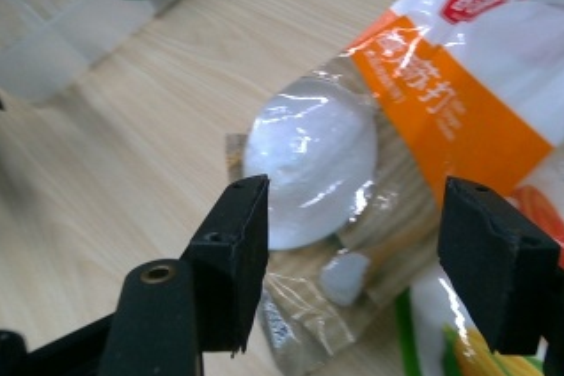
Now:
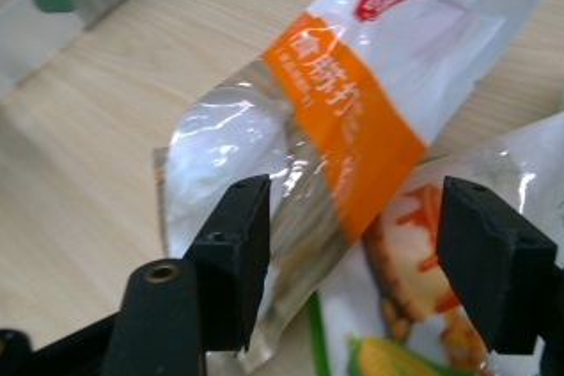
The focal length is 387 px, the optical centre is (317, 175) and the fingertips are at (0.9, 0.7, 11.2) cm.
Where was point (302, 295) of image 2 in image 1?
[397, 284]
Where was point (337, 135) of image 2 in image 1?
[433, 132]
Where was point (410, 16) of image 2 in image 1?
[514, 19]
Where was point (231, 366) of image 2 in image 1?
[313, 346]
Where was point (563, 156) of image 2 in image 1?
out of view
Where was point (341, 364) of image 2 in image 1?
[435, 352]
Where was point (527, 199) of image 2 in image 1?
out of view
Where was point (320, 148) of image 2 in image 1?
[413, 143]
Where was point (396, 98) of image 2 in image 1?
[508, 98]
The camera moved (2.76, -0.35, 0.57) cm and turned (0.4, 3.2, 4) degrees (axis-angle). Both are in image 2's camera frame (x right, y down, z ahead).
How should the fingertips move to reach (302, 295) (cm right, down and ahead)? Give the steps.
Match in image 1: (397, 284)
Lens distortion: small
With the camera's turn undone = (397, 284) rotated by (-0.4, -3.2, -4) degrees = (382, 281)
Parallax in x = 382 - 302 = 80 px
Pixels from centre = 382 - 317 = 65 px
Depth = (focal length * move right - pixels from centre * move ahead) / parallax = (387 * 2.76 - 65 * 0.57) / 80 = (1068.12 - 37.05) / 80 = 1031.07 / 80 = 12.9 cm
Right of the camera = (x - centre x) * depth / focal length = (302 - 317) * 12.9 / 387 = -0.5 cm
Down from the camera = (y - centre y) * depth / focal length = (295 - 175) * 12.9 / 387 = 4.0 cm
From the fingertips = (right, down, depth) - fingertips = (-0.5, 4.0, 12.9) - (0.9, 0.7, 11.2) = (-1.4, 3.3, 1.7) cm
Between the fingers? no
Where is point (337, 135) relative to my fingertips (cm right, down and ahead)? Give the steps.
Match in image 1: (433, 132)
Lens distortion: small
With the camera's turn undone = (433, 132) rotated by (-0.4, -3.2, -4) degrees = (407, 128)
Parallax in x = 407 - 337 = 70 px
Pixels from centre = 407 - 317 = 90 px
Depth = (focal length * move right - pixels from centre * move ahead) / parallax = (387 * 2.76 - 90 * 0.57) / 70 = (1068.12 - 51.3) / 70 = 1016.82 / 70 = 14.5 cm
Right of the camera = (x - centre x) * depth / focal length = (337 - 317) * 14.5 / 387 = 0.7 cm
Down from the camera = (y - centre y) * depth / focal length = (135 - 175) * 14.5 / 387 = -1.5 cm
From the fingertips = (right, down, depth) - fingertips = (0.7, -1.5, 14.5) - (0.9, 0.7, 11.2) = (-0.2, -2.2, 3.3) cm
Between the fingers? no
